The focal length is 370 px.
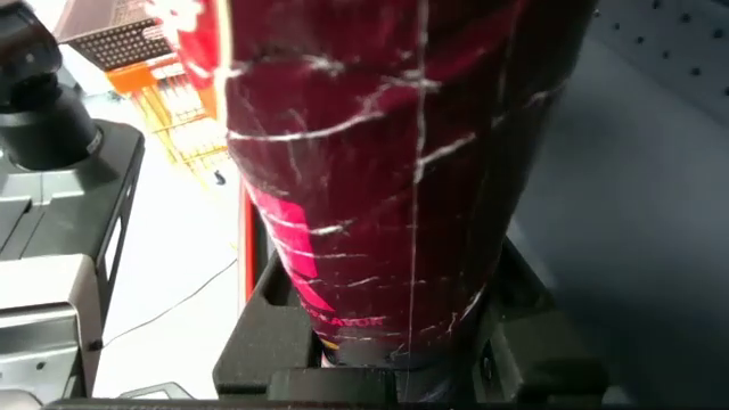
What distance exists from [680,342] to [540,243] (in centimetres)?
6.7

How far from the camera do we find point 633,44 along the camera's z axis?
0.608 ft

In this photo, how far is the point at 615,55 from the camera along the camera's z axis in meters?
0.197

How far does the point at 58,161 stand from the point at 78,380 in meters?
0.239

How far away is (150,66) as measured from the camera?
2.417ft

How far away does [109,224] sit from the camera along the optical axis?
1.297 feet

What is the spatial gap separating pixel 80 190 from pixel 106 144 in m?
0.076

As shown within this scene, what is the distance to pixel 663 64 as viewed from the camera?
0.172 m

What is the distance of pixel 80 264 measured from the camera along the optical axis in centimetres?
34.8

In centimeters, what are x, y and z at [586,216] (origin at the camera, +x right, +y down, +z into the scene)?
(11.7, 0.8, 19.6)

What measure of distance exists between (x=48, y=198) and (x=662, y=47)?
0.531 metres

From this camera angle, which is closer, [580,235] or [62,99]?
[580,235]

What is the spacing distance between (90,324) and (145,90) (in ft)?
1.839

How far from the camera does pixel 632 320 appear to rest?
16.2 centimetres

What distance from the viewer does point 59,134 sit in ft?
1.329

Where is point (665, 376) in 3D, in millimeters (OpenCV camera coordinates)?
(120, 69, 147)

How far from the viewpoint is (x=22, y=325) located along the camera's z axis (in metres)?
0.310

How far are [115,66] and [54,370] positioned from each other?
62.8cm

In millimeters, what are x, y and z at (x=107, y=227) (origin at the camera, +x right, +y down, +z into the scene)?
(-270, 26, 393)

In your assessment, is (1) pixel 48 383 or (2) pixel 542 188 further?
(1) pixel 48 383

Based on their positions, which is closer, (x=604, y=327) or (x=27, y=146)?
(x=604, y=327)
